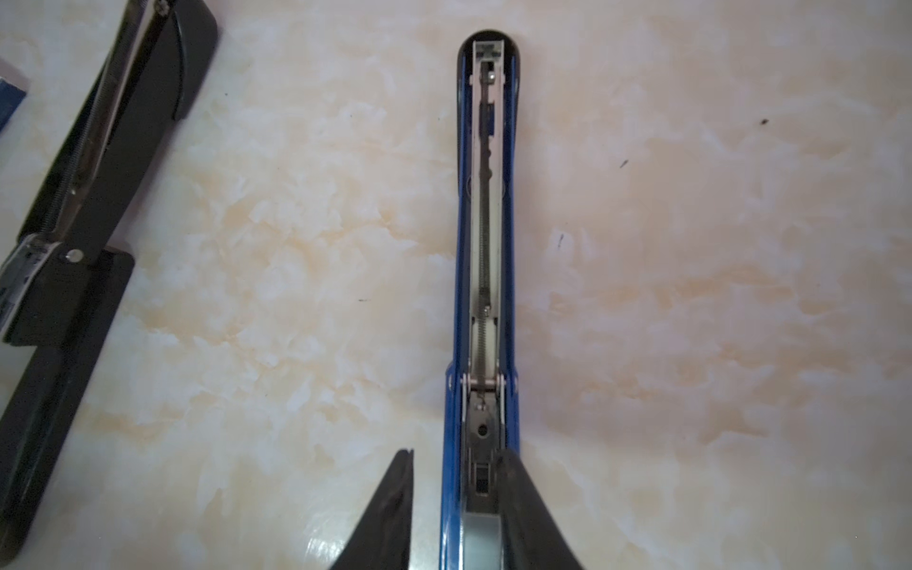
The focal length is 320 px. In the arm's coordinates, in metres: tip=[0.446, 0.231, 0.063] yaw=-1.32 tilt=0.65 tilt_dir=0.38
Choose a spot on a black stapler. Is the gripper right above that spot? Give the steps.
Black stapler: at (169, 44)
Going straight down, the gripper lands at: (456, 443)
Error right in the picture: about -0.146 m
Error up in the picture: about 0.176 m
Picture right, in the arm's axes = (cos(yaw), sin(yaw)) = (cos(-1.32), sin(-1.32)) = (0.248, -0.969)
Picture up, in the arm's axes = (-sin(yaw), cos(yaw)) = (0.969, 0.248)
Move = error right * picture right + error up * picture up = -0.146 * (0.248, -0.969) + 0.176 * (0.969, 0.248) = (0.134, 0.185) m
Target = tip + move = (0.446, 0.231) + (0.134, 0.185) = (0.580, 0.416) m
Distance to move = sqrt(0.134^2 + 0.185^2) = 0.228 m
Lined up (within 0.02 m)? 0.228 >= 0.02, so no
